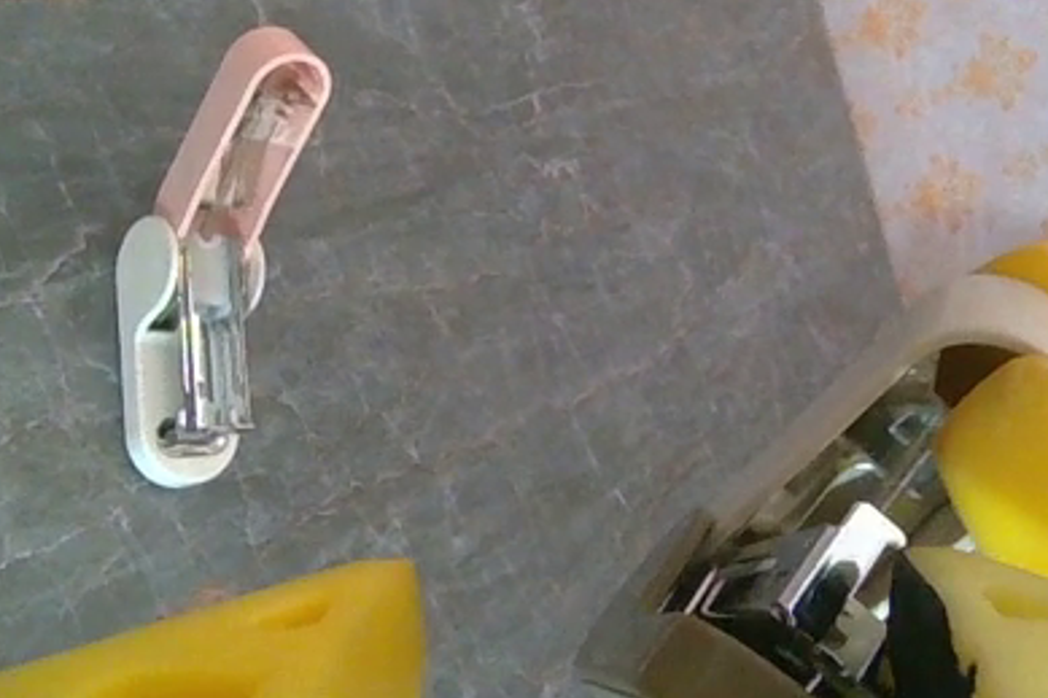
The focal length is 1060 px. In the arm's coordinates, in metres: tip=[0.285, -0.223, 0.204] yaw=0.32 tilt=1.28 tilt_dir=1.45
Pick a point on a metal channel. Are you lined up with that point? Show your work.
Metal channel: pixel (828, 575)
Going straight down, the gripper lands: left of the picture
Error right in the picture ≈ 0.025 m
Error up in the picture ≈ 0.008 m
Picture right, in the arm's axes = (cos(yaw), sin(yaw)) = (cos(0.32), sin(0.32)) = (0.949, 0.315)
Picture up, in the arm's axes = (-sin(yaw), cos(yaw)) = (-0.315, 0.949)
Move = error right × picture right + error up × picture up = 0.025 × (0.949, 0.315) + 0.008 × (-0.315, 0.949) = (0.021, 0.015) m
Goal = tip + move = (0.285, -0.223) + (0.021, 0.015) = (0.306, -0.208) m
Distance to move = √(0.021² + 0.015²) = 0.026 m
Lined up (within 0.02 m)? 0.026 ≥ 0.02, so no
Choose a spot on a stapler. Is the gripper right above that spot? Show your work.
Stapler: pixel (211, 289)
Going straight down, the gripper lands: left of the picture
Error right in the picture ≈ 0.043 m
Error up in the picture ≈ 0.111 m
Picture right, in the arm's axes = (cos(yaw), sin(yaw)) = (cos(0.32), sin(0.32)) = (0.949, 0.315)
Picture up, in the arm's axes = (-sin(yaw), cos(yaw)) = (-0.315, 0.949)
Move = error right × picture right + error up × picture up = 0.043 × (0.949, 0.315) + 0.111 × (-0.315, 0.949) = (0.006, 0.119) m
Goal = tip + move = (0.285, -0.223) + (0.006, 0.119) = (0.291, -0.104) m
Distance to move = √(0.006² + 0.119²) = 0.119 m
Lined up (within 0.02 m)? 0.119 ≥ 0.02, so no
